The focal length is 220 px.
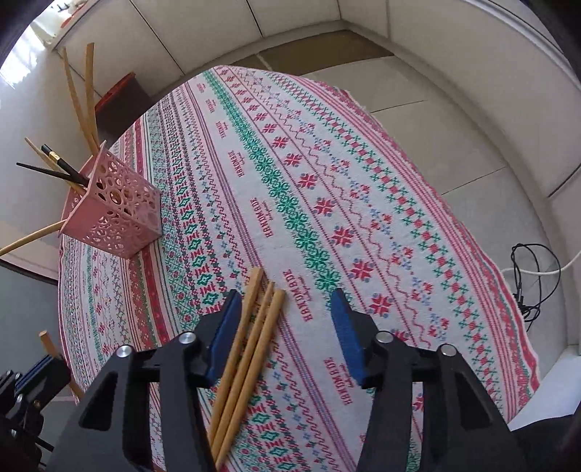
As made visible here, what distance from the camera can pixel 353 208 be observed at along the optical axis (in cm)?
16.8

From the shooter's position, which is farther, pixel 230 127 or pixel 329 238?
pixel 230 127

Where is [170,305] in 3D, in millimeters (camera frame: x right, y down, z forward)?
(-111, 62, 186)

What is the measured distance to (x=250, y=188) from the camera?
20.1 cm

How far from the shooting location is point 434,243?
0.140 m

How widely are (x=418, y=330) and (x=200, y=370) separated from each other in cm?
13.8

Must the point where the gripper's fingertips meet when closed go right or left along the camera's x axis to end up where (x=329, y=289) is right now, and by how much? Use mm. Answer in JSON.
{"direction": "right", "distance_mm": 30}

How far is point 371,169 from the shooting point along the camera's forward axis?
0.571 ft

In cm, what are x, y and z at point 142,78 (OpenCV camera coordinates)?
(-67.3, -75.1, 67.3)

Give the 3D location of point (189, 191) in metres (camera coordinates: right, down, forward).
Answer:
(-0.105, -0.052, 0.222)

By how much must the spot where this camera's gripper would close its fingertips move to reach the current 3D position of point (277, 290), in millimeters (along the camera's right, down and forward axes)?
(-8, 1, 33)

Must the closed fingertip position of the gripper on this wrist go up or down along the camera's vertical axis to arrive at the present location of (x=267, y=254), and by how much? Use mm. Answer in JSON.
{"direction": "up", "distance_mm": 25}

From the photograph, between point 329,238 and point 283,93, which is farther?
point 283,93

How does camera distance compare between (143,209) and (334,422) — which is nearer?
(334,422)

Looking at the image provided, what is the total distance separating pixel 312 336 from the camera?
14.7 centimetres

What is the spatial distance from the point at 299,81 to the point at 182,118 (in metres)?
0.182

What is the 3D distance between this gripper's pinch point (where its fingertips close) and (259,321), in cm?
4.3

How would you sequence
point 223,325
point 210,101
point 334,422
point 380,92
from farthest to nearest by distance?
point 380,92
point 210,101
point 334,422
point 223,325

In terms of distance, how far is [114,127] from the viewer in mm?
620

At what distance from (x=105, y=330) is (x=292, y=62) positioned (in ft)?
3.298

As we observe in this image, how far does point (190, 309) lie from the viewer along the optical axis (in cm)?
17.9

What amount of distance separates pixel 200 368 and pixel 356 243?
131 mm

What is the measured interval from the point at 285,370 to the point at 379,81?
801mm

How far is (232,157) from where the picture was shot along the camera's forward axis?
0.221 metres

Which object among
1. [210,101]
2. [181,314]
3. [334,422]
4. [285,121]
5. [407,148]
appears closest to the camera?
[334,422]

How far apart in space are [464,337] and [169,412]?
6.99 inches

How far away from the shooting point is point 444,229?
0.463 ft
